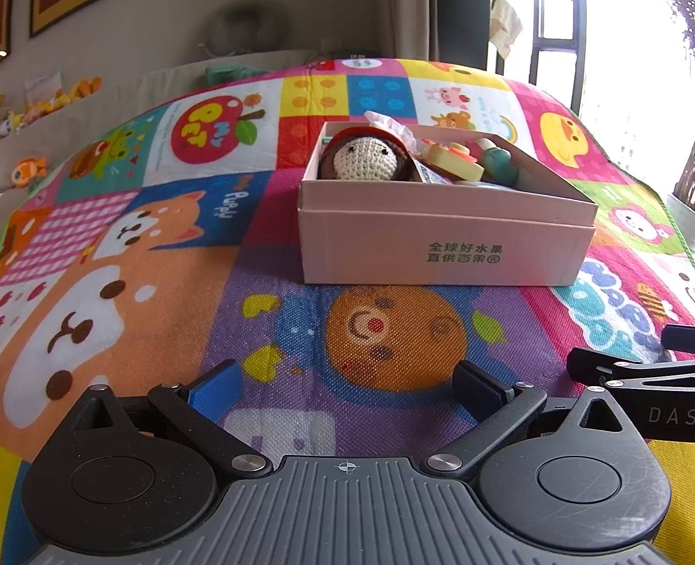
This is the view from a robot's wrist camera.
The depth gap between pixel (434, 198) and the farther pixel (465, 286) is 3.6 centimeters.
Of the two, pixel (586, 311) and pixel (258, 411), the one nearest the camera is pixel (258, 411).
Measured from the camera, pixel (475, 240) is 18.9 centimeters away.
